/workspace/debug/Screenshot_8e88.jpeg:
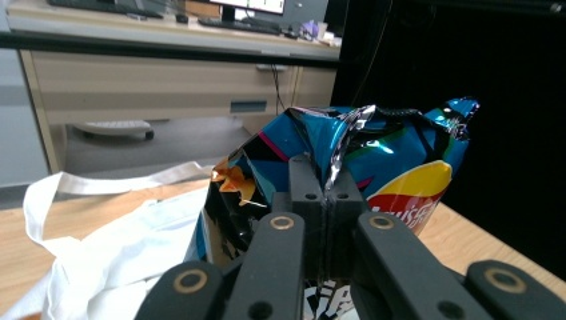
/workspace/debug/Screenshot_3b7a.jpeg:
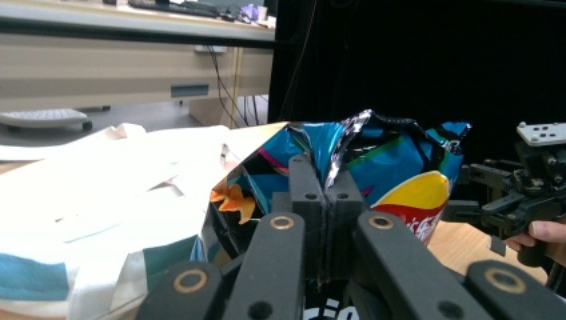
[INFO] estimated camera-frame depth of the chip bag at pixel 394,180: 12.7 cm
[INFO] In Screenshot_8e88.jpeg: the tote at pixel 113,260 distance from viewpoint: 27.9 cm
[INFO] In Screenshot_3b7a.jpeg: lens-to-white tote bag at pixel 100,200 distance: 35.7 cm
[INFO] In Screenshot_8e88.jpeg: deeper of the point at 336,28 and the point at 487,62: The point at 336,28
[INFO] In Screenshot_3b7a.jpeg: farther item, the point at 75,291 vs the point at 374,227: The point at 75,291
